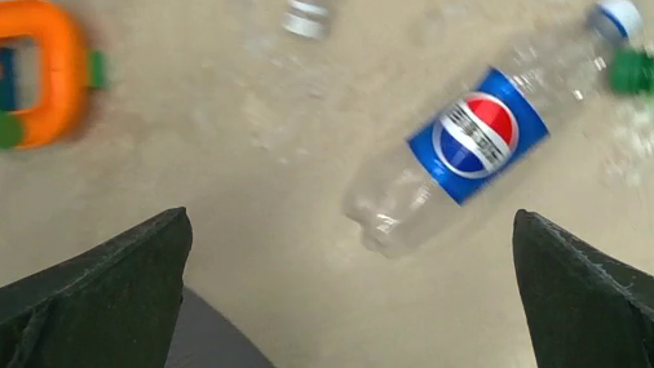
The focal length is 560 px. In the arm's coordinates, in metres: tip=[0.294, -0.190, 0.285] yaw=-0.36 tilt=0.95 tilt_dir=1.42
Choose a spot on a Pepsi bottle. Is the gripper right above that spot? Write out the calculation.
Pepsi bottle: at (478, 131)
Going straight down, the gripper lands at: (456, 195)
Gap right in the image ≈ 0.015 m
Gap up in the image ≈ 0.041 m
Image right, in the arm's axes = (cos(yaw), sin(yaw)) = (cos(-0.36), sin(-0.36)) = (0.936, -0.352)
Image up, in the arm's axes = (-sin(yaw), cos(yaw)) = (0.352, 0.936)
Move = gap right × image right + gap up × image up = 0.015 × (0.936, -0.352) + 0.041 × (0.352, 0.936) = (0.028, 0.033) m
New position = tip + move = (0.294, -0.190) + (0.028, 0.033) = (0.322, -0.157) m
Length of the move = √(0.028² + 0.033²) = 0.043 m
Lined up (within 0.02 m)? 0.043 ≥ 0.02, so no
